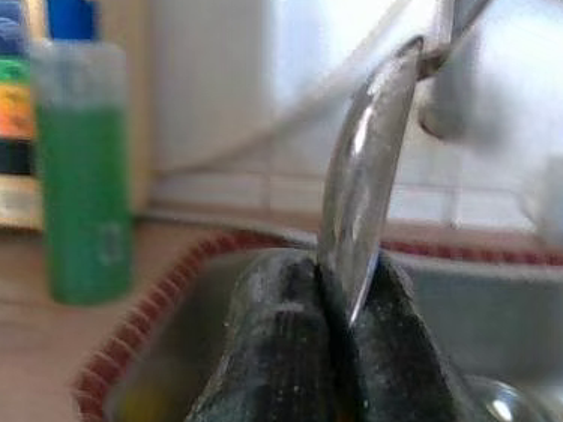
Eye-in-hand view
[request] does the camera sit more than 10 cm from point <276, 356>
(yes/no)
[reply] no
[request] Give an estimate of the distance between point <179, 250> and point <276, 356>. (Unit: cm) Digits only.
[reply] 46.1
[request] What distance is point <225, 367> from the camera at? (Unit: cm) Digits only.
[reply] 6.8
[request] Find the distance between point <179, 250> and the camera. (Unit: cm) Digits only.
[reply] 51.8
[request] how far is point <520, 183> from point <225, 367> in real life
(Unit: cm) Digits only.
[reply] 58.3
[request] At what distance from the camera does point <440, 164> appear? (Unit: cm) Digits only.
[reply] 60.2
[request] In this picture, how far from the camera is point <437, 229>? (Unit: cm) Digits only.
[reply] 60.5
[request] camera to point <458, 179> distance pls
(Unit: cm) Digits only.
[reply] 60.4
